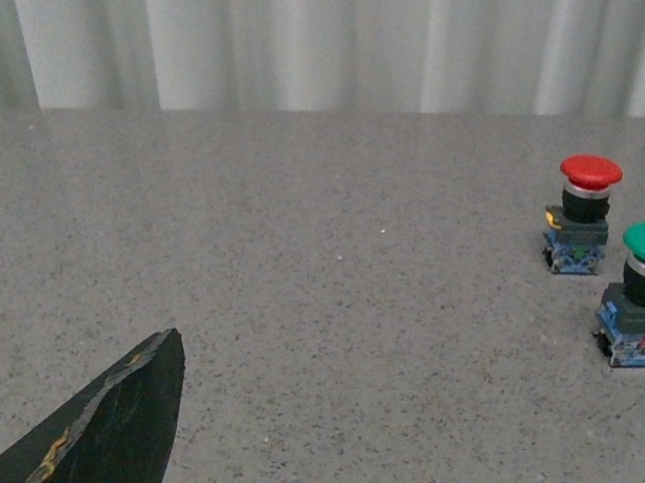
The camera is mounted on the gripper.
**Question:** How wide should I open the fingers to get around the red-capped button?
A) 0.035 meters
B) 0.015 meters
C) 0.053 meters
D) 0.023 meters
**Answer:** A

